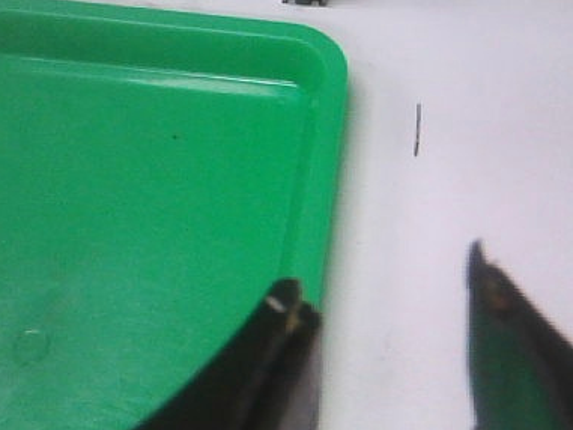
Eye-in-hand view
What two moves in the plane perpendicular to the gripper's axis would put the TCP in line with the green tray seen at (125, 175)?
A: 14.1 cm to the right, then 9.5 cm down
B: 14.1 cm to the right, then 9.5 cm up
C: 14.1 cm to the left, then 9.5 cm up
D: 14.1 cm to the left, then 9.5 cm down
D
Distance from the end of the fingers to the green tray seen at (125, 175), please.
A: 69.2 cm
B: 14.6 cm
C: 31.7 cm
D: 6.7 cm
C
